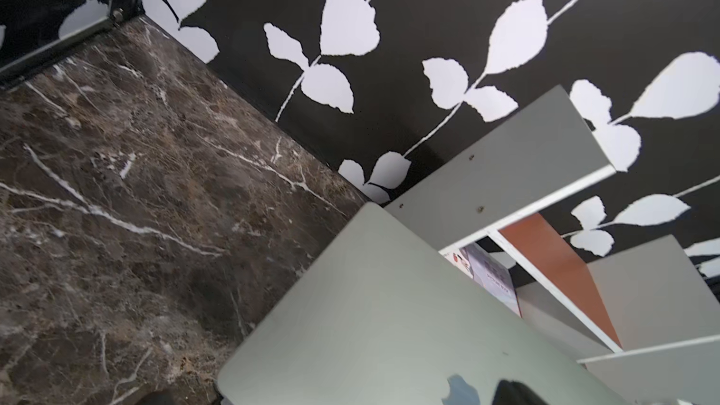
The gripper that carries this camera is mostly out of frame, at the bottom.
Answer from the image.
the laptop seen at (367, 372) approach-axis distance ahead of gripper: 9 cm
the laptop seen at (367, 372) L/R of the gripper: Right
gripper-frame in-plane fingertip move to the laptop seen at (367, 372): Right: 3 cm, down: 10 cm
